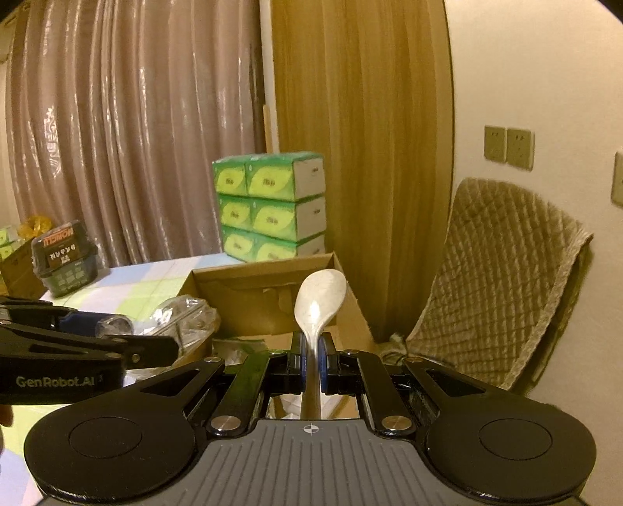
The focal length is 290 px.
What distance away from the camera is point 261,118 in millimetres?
1336

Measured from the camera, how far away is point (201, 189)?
1.441m

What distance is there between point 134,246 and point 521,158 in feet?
5.693

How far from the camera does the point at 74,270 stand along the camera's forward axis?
0.596 metres

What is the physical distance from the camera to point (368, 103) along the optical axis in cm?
64.8

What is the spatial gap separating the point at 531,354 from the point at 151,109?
5.816ft

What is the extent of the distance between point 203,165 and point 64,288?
1002 millimetres

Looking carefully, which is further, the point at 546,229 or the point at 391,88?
the point at 391,88

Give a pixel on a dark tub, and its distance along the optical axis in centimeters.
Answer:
(64, 256), 56.3 centimeters

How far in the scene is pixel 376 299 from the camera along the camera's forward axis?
909 millimetres

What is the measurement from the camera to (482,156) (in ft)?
2.044

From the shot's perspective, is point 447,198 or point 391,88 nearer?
point 391,88

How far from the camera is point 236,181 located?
0.609 meters

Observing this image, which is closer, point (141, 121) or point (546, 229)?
point (546, 229)

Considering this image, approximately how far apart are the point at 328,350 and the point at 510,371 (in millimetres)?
582

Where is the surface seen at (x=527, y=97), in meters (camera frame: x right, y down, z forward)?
(0.477, -0.370, 0.414)

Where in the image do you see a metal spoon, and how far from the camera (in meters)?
(319,299), 0.160 meters

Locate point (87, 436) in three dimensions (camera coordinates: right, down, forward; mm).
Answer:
(-46, 36, 40)

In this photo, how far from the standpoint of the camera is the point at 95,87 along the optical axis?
101.9 cm
